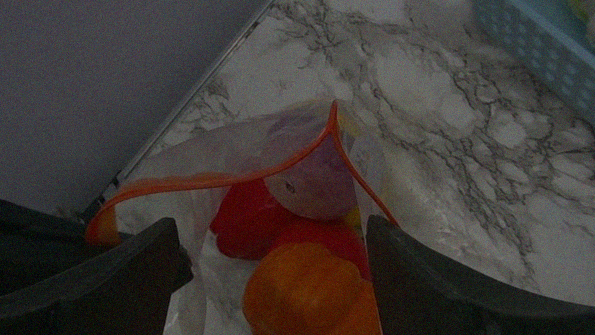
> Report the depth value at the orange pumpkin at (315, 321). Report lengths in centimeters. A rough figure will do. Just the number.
19
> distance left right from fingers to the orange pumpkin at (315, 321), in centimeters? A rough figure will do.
right by 2
